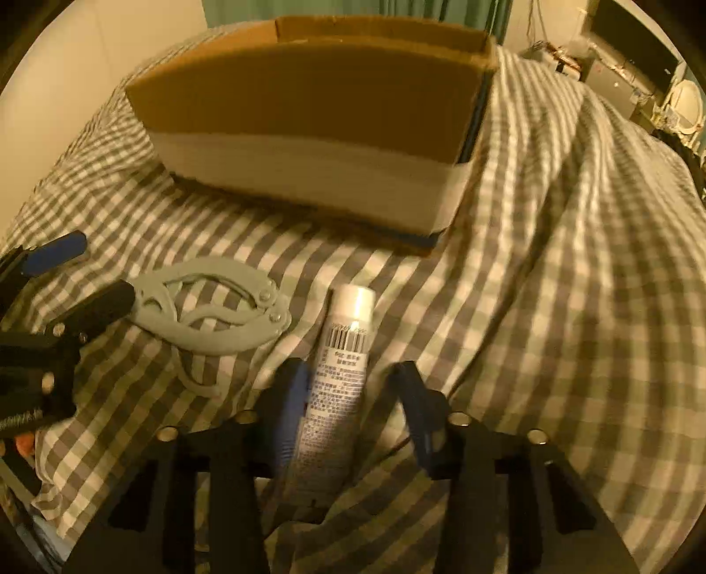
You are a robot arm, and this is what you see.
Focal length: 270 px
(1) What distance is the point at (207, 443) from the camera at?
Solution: The depth is 67 millimetres.
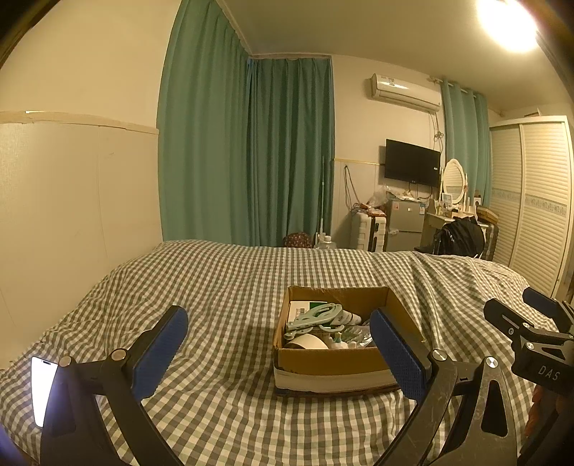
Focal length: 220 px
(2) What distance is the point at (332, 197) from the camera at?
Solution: The depth is 2306 millimetres.
